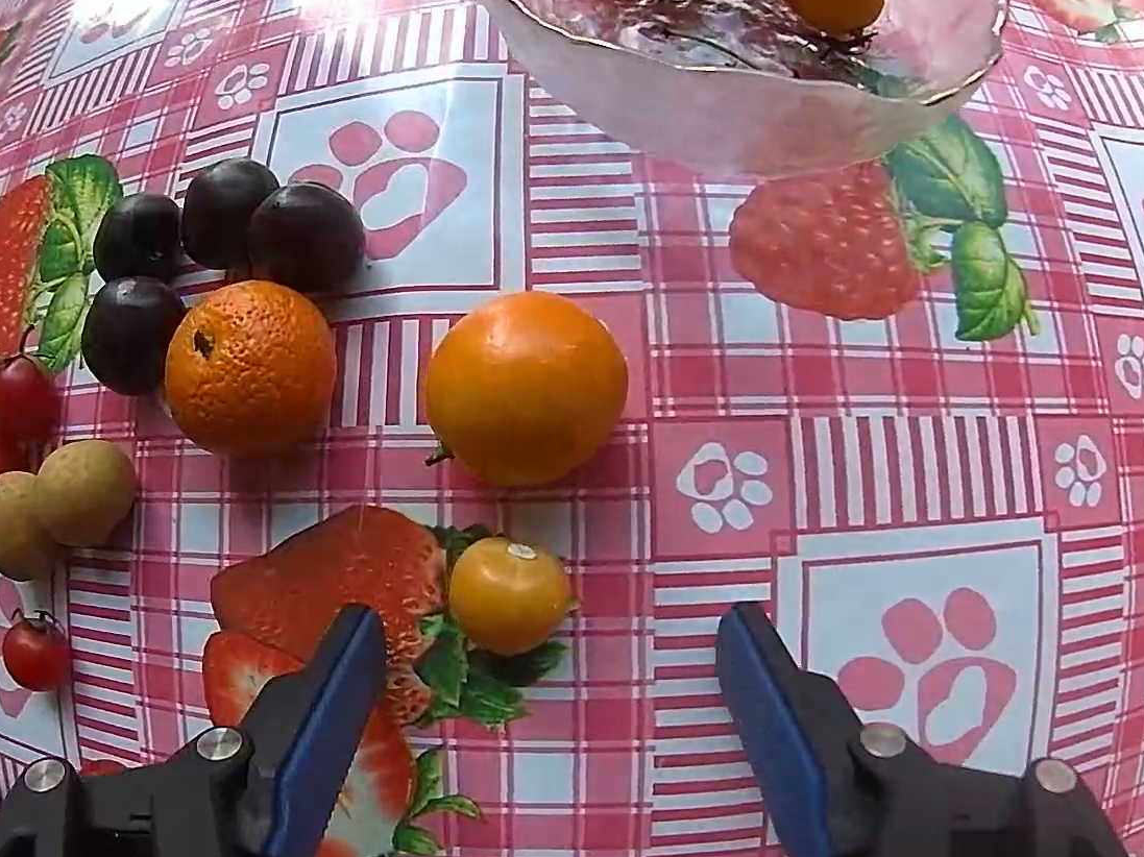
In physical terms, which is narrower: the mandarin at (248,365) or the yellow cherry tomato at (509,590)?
yellow cherry tomato
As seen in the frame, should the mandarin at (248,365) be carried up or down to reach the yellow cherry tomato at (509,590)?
down
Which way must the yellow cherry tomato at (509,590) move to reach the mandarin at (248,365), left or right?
left
